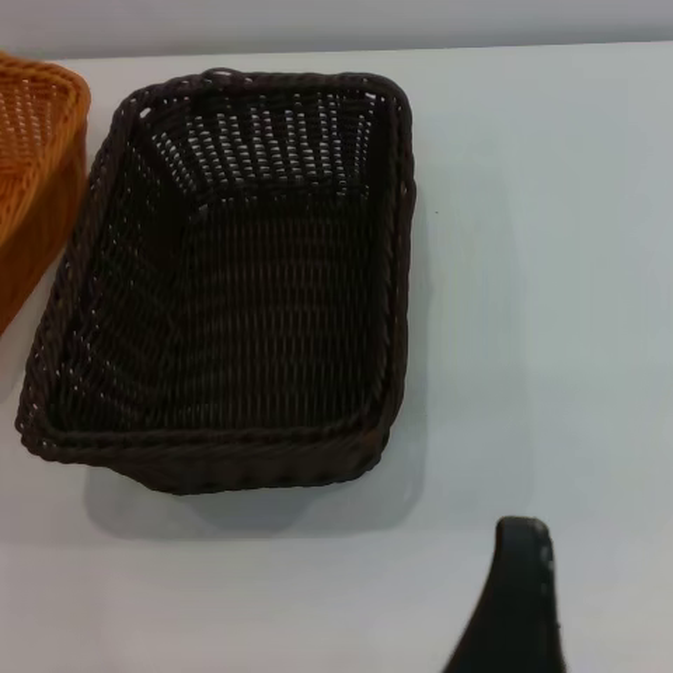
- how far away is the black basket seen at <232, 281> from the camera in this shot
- Approximately 58.2 cm.
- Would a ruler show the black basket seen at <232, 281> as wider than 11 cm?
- Yes.
